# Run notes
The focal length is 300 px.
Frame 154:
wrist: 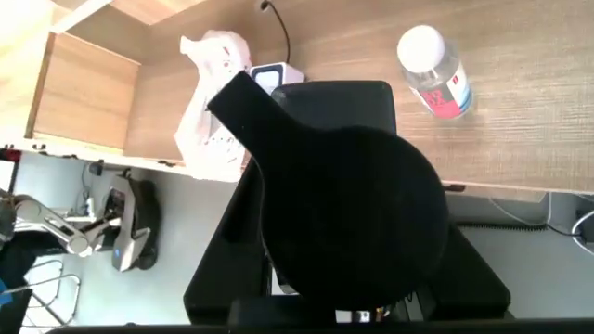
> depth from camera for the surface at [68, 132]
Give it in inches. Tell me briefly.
Looks like 35.4 inches.
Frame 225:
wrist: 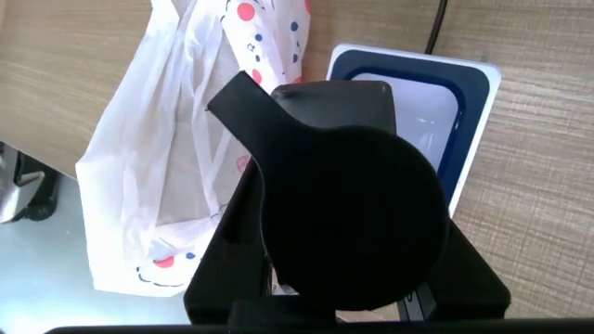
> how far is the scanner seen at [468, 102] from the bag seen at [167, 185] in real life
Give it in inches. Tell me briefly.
approx 10.7 inches
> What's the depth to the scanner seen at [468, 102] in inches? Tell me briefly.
The camera is 6.2 inches from the scanner seen at [468, 102].
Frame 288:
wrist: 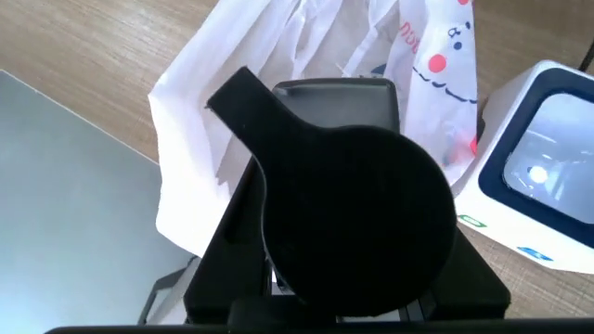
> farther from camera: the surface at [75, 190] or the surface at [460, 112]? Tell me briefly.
My answer is the surface at [75, 190].
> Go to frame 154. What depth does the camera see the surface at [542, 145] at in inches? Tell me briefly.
Approximately 14.2 inches.
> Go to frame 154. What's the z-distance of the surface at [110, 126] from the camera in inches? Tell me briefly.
The surface at [110, 126] sits about 38.7 inches away.
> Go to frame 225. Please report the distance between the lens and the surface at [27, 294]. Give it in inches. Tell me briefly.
64.2 inches.
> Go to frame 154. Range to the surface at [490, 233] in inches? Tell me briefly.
It's roughly 36.3 inches from the lens.
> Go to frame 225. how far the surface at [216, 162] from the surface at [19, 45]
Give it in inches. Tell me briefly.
That's roughly 18.6 inches.
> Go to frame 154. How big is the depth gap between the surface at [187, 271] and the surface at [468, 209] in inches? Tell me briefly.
About 32.0 inches.
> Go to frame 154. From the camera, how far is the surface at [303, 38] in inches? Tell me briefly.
The camera is 24.5 inches from the surface at [303, 38].
